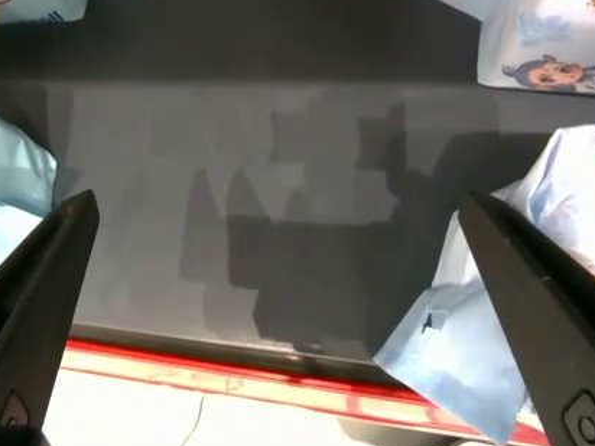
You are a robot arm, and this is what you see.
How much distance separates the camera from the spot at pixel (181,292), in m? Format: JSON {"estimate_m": 0.227}
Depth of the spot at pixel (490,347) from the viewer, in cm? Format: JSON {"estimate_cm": 12.9}
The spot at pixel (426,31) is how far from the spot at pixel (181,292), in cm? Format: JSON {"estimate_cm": 17.9}
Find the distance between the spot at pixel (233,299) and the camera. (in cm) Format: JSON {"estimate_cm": 22.4}
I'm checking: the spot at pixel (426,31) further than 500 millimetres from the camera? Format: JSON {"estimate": false}
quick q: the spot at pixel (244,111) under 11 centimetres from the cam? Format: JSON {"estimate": false}
